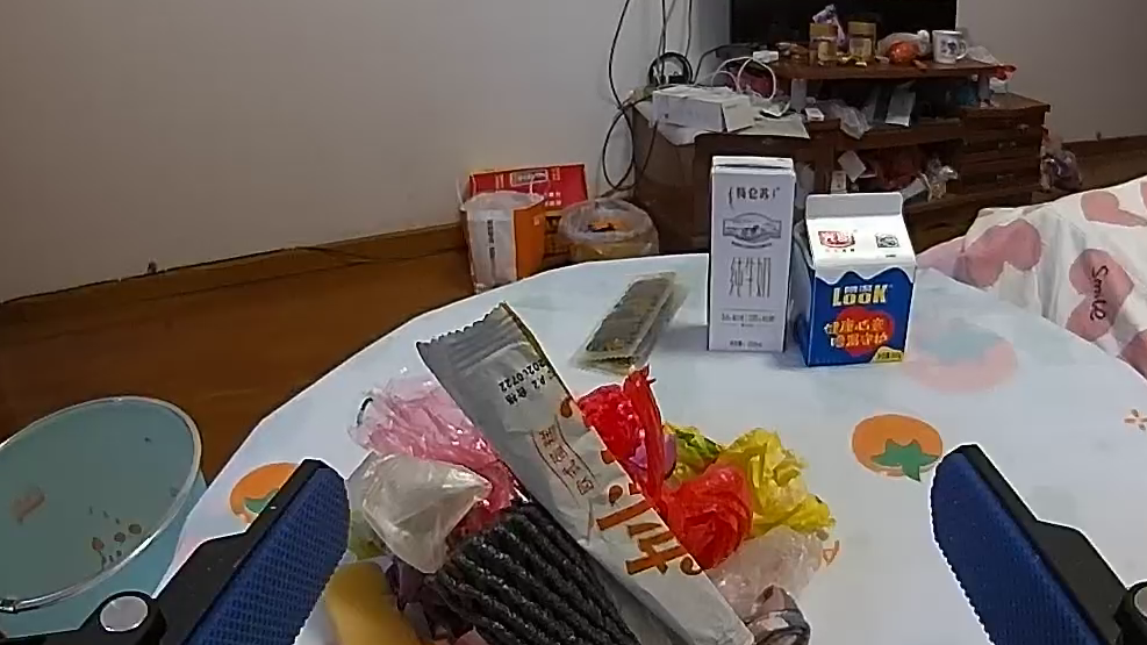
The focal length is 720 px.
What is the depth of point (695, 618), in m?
0.213
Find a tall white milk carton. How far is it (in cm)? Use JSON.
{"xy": [750, 255], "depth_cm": 46.8}
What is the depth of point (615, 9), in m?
2.120
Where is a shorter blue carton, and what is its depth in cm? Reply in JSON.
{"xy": [854, 278], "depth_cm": 44.7}
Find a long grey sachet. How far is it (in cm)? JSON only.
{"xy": [573, 473], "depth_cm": 20.7}
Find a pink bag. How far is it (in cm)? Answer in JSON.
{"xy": [434, 427], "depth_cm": 27.4}
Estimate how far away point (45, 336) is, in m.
1.675
